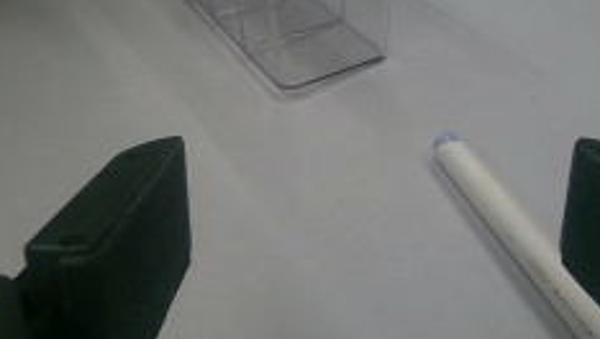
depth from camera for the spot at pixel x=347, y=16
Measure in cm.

24

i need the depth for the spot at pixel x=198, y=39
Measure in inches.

12

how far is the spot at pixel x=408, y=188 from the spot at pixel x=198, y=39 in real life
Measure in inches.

6

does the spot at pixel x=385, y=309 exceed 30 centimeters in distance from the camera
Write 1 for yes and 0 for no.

0

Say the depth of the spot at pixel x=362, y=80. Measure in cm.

26

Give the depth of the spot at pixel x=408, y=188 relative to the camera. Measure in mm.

210

